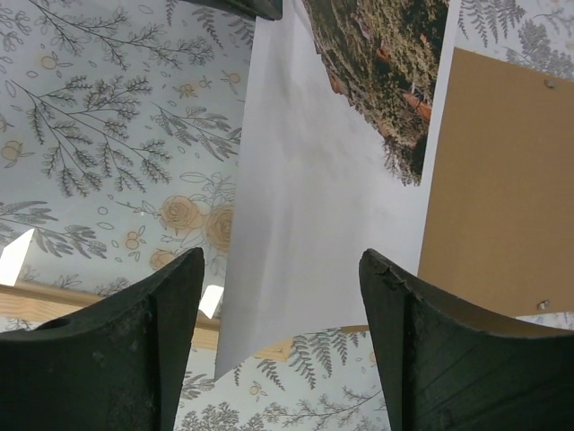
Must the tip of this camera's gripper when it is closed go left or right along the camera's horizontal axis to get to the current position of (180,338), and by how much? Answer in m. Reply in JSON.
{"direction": "left", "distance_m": 0.033}

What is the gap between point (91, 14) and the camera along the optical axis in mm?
258

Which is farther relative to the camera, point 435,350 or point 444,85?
point 444,85

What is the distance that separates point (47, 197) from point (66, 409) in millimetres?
232

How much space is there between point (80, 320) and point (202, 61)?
258 mm

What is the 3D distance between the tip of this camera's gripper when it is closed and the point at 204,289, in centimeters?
15.6

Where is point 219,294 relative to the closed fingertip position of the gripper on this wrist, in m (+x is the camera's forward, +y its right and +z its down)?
(0.141, -0.053, 0.047)

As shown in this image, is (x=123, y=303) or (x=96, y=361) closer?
(x=96, y=361)

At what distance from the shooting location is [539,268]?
1.423 feet

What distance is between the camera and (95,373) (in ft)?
0.22

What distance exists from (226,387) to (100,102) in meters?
0.25

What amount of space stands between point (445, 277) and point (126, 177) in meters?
0.33

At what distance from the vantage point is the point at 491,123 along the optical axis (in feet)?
1.33

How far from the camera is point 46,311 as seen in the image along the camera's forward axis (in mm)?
231

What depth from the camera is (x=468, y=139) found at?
1.285 ft

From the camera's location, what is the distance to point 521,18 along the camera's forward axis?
429mm

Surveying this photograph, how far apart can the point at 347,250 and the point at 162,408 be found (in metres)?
0.23

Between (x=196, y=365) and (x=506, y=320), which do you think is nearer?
(x=506, y=320)

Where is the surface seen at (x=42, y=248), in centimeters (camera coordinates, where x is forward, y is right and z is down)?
(24.6, -17.1, 2.2)

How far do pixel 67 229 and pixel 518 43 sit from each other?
0.53 metres

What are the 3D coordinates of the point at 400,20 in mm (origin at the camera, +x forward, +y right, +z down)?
(346, 114, -195)

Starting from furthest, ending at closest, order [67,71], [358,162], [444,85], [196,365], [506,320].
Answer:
[444,85] > [358,162] > [196,365] > [67,71] > [506,320]

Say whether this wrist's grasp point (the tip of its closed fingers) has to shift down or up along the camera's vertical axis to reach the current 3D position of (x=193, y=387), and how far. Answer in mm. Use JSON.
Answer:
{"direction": "down", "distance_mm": 120}

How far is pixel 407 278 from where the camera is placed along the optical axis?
10.8 centimetres

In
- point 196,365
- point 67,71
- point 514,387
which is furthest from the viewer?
point 196,365

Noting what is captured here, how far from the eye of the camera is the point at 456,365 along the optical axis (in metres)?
0.07

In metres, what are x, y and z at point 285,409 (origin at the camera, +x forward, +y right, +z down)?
(0.312, 0.000, 0.171)
